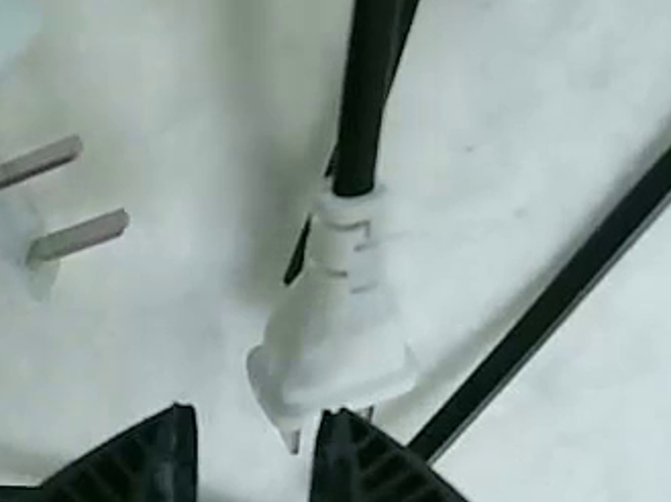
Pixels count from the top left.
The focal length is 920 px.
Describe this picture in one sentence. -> A white power plug on a black cable sits near the black ribbed tips of a gripper, with two metal prongs of another plug at the left and a black strip or cable at the right, all against a pale surface.
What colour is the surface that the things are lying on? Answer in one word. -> White
For this image, is pixel x=390, y=162 less than 0.31 meters away from the camera? Yes or no? -> Yes
